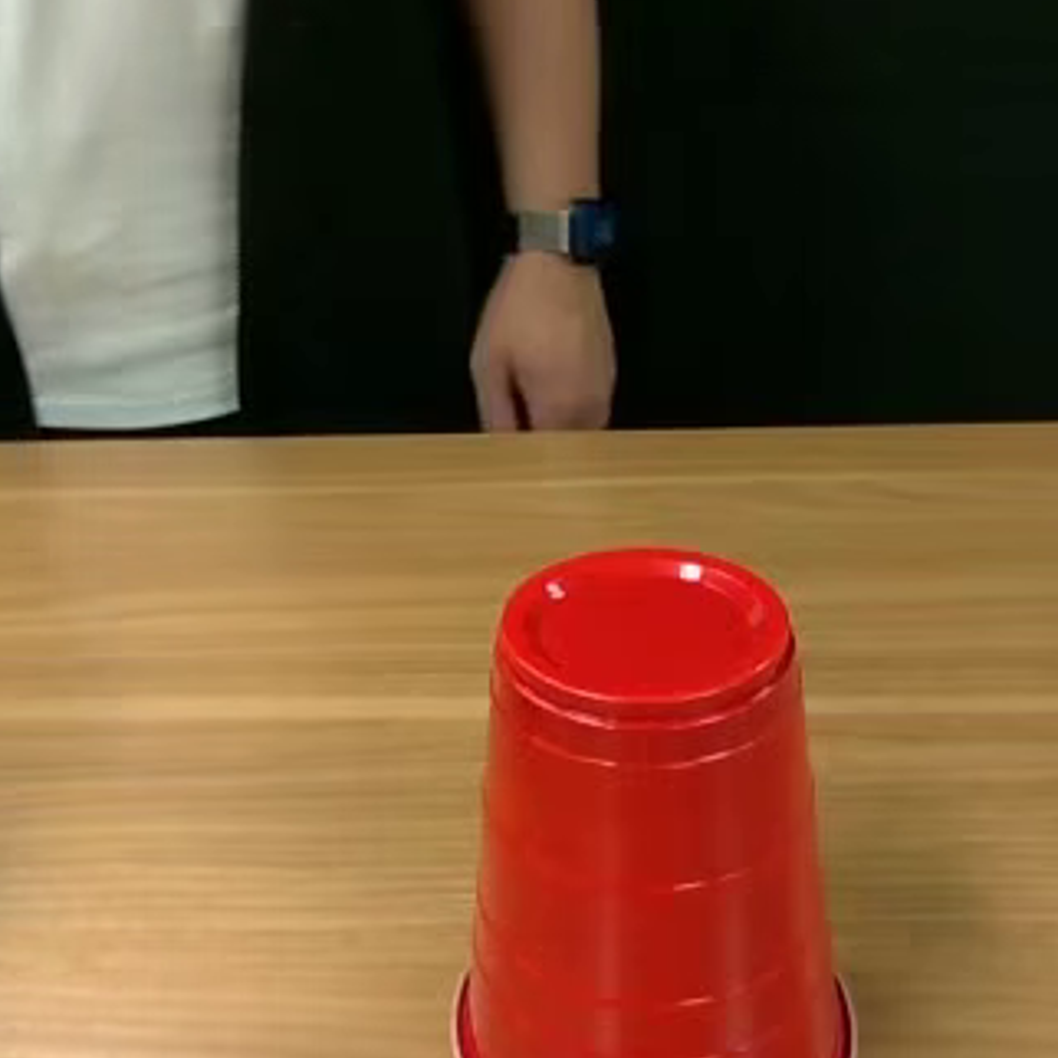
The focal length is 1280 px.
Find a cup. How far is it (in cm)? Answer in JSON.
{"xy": [655, 1026], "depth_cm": 25.7}
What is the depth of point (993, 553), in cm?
50.5
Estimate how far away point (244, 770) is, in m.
0.41
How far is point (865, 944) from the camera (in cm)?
32.5
